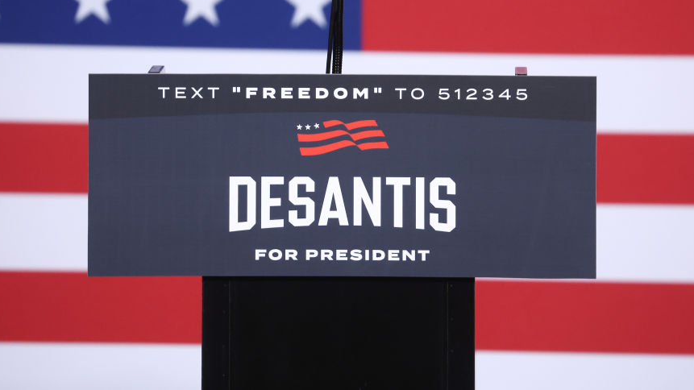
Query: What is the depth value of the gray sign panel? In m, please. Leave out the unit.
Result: 1.48
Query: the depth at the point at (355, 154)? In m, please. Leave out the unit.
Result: 1.49
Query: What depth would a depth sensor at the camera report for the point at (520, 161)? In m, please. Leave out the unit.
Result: 1.49
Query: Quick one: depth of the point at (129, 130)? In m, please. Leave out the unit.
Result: 1.49
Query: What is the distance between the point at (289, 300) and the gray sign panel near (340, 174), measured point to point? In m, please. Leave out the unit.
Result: 0.30
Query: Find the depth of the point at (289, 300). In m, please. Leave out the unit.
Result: 1.59
